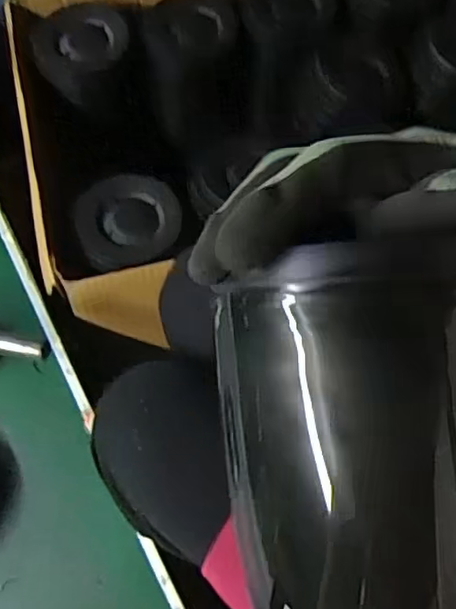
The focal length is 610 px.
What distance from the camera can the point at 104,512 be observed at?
54.2cm

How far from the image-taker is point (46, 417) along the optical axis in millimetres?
558

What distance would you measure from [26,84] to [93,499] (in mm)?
461

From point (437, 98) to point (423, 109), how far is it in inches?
0.86

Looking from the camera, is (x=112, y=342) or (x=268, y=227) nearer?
(x=268, y=227)

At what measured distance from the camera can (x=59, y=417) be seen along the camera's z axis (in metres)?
0.561

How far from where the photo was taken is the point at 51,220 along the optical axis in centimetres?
63.5

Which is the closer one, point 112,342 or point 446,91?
point 112,342

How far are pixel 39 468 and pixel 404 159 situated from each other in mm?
445

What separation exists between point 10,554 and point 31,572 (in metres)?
0.024

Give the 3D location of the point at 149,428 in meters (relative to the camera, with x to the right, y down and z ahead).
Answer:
(-0.062, 0.099, 0.491)

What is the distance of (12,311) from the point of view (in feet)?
1.955

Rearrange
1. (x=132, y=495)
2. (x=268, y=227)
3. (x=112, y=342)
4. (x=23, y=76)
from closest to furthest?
(x=268, y=227) < (x=132, y=495) < (x=112, y=342) < (x=23, y=76)

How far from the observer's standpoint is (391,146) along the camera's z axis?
22.5 cm

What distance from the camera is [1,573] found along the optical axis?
50.4cm

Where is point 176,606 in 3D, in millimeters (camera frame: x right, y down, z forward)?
(-41, 242, 488)

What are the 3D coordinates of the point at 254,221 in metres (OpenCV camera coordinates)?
(0.009, -0.028, 0.204)

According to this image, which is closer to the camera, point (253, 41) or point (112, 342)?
point (112, 342)

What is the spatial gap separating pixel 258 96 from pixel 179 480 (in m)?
0.495

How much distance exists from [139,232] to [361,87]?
1.150 feet

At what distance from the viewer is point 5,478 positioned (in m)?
0.538

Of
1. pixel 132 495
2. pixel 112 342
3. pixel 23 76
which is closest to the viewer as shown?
pixel 132 495

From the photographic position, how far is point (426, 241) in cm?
19.9
